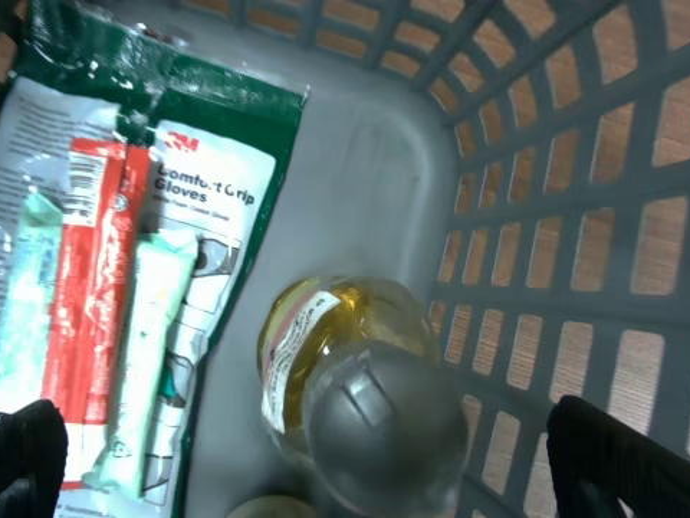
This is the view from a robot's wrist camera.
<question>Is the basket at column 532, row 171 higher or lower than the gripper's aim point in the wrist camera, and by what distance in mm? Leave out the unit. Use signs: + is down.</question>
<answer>-22</answer>
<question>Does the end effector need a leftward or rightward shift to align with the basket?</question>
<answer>right</answer>
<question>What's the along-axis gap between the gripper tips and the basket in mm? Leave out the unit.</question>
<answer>111</answer>
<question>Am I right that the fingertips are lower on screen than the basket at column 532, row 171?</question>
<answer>yes</answer>
